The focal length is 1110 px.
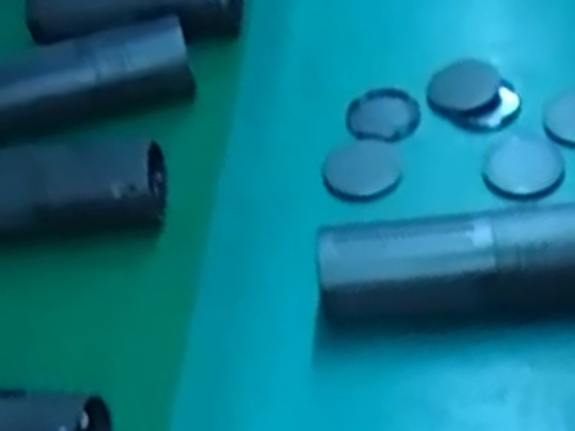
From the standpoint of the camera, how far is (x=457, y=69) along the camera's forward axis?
77.9 cm

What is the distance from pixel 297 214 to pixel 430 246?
190 mm

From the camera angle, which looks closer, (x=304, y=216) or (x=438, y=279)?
(x=438, y=279)

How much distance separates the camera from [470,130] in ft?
2.42

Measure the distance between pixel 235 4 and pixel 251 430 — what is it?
0.34 m

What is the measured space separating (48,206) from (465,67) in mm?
300

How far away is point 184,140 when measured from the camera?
878 mm

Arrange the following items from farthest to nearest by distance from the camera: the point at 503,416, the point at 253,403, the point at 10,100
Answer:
the point at 10,100 > the point at 253,403 > the point at 503,416

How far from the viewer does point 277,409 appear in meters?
0.71

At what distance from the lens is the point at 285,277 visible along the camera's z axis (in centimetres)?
74.7

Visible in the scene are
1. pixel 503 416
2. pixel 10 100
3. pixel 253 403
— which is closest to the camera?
pixel 503 416

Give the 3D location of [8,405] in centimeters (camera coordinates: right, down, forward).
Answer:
(-14.2, 9.7, 58.3)

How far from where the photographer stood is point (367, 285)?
0.61m

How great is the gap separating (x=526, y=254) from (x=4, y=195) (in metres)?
0.33

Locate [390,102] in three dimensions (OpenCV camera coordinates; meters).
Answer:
(0.071, -0.079, 0.762)

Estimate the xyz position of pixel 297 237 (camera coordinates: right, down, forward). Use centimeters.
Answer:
(0.7, 1.5, 76.2)

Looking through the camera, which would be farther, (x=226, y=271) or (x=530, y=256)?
(x=226, y=271)

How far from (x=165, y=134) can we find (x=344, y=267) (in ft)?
0.99

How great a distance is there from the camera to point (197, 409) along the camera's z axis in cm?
71.2

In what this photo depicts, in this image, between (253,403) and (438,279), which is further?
(253,403)

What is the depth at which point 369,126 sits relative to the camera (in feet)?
2.46

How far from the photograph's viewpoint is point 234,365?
725mm

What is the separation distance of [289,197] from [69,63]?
18.4 centimetres
